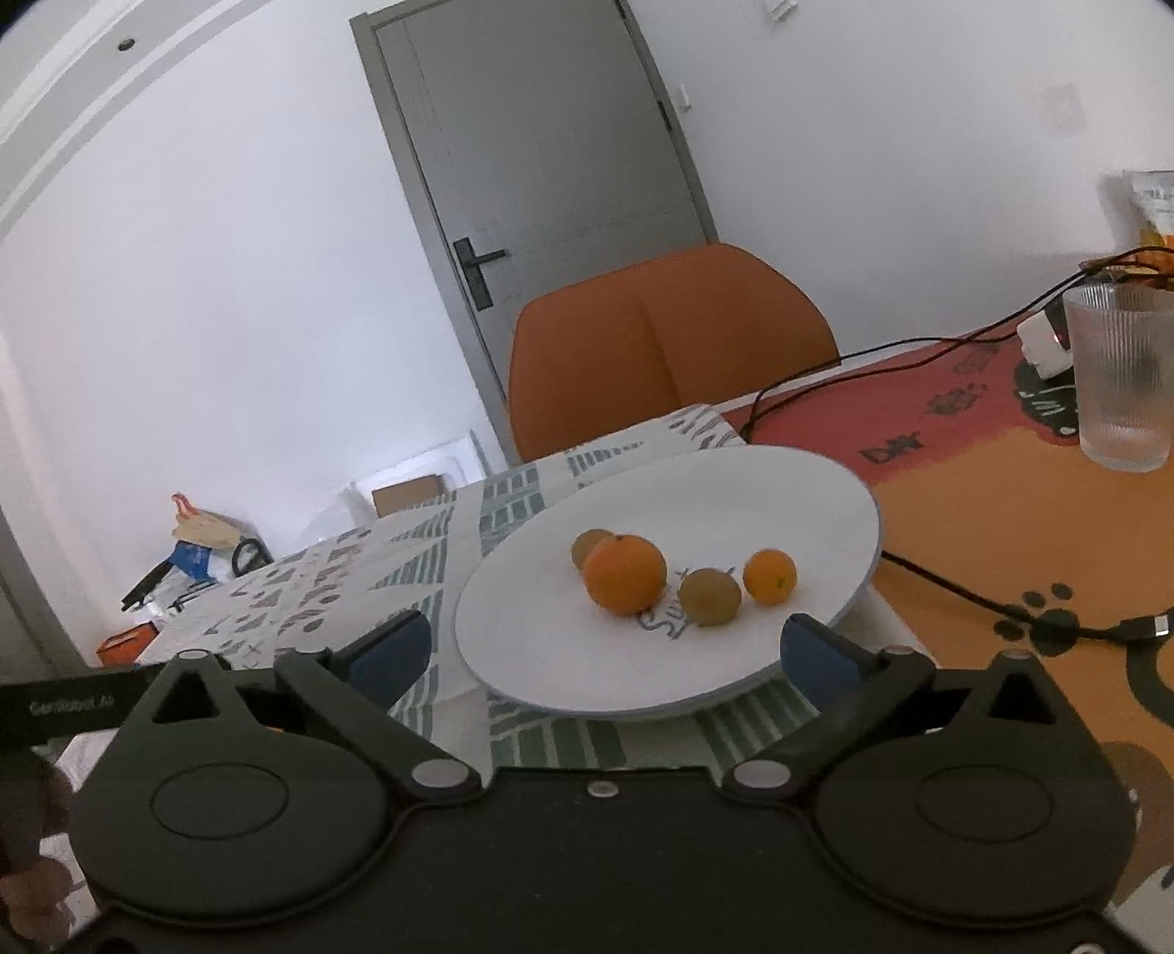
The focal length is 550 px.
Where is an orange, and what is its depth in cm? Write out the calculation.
Pixel: (625, 571)
Edges: (588, 555), (662, 592)
Size in pixels = √((662 − 588)² + (592 − 555)²) = 83 px
Physical size ≈ 4.1 cm
Distance = focal length × physical size / size in pixels = 550 × 4.1 / 83 = 27.2 cm
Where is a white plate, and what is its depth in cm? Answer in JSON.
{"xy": [532, 634], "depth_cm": 26.3}
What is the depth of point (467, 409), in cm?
172.9
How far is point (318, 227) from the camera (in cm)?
146.1
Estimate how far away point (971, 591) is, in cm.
20.4
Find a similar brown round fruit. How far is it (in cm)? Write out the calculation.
Pixel: (711, 597)
Edges: (679, 597), (741, 597)
Size in pixels = 741 − 679 = 62 px
Physical size ≈ 2.8 cm
Distance = focal length × physical size / size in pixels = 550 × 2.8 / 62 = 24.8 cm
